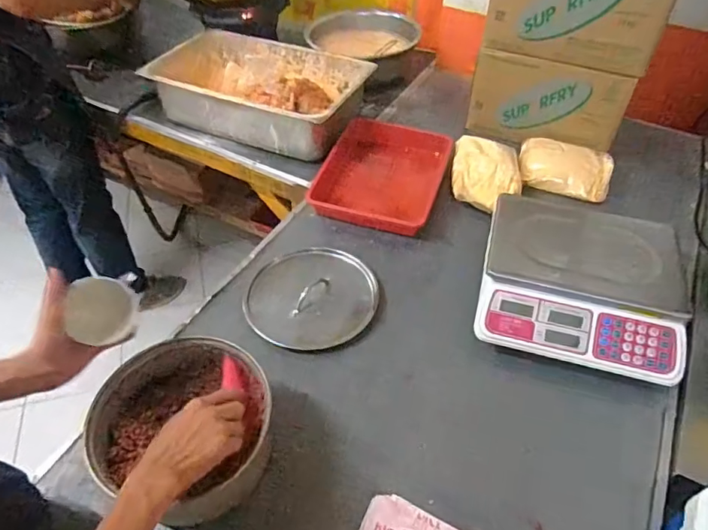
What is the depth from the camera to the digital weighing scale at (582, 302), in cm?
87.6
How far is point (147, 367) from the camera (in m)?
0.637
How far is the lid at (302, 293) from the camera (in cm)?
94.2
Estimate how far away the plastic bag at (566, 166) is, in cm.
118.3
